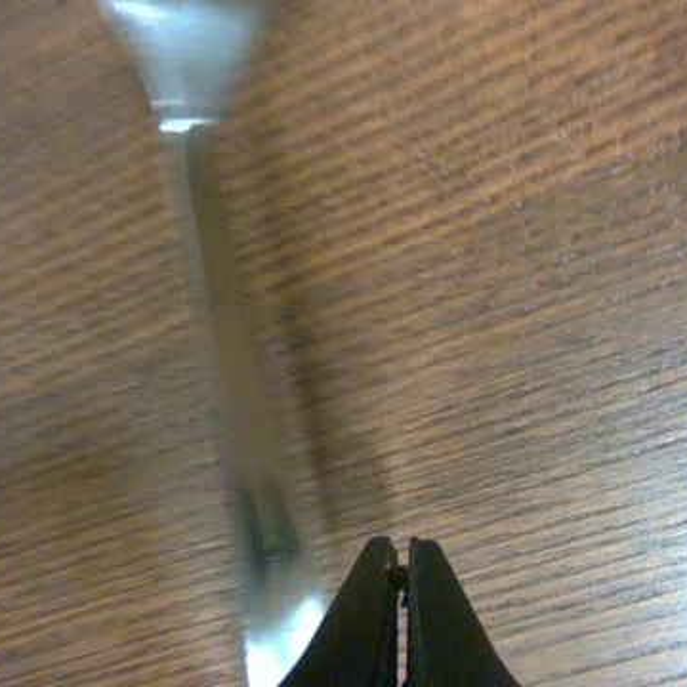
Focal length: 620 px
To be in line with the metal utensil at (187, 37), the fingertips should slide 3.2 cm to the left.
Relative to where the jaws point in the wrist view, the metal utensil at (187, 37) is 7.4 cm up.
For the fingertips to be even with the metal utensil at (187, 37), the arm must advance 3.3 cm.
